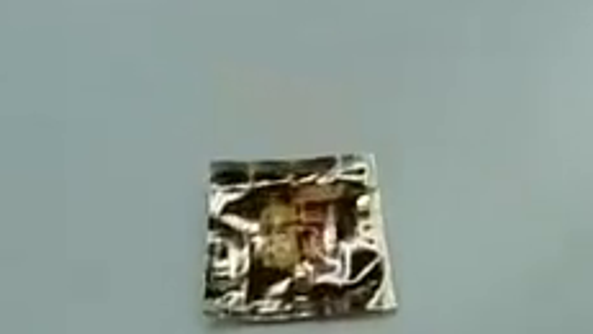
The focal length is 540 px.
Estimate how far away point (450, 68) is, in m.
0.24
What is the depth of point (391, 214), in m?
0.20
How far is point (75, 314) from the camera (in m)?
0.17
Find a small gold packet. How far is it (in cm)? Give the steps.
Location: (296, 235)
Edges: (210, 244), (381, 233)
Span in the image = √((381 - 210)² + (244 - 233)²) = 171 px
True span ≈ 6.3 cm
Distance from the camera = focal length · true span / span in the image = 540 · 6.3 / 171 = 19.9 cm
